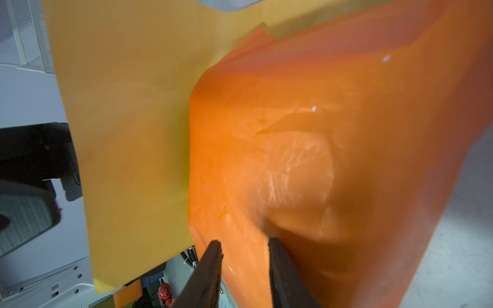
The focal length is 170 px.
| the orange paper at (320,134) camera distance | 7.0 cm |
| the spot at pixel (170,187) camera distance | 16.1 cm |
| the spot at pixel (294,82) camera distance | 7.7 cm |
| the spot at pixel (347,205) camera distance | 6.6 cm |
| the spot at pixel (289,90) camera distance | 7.8 cm |
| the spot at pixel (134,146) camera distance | 13.6 cm |
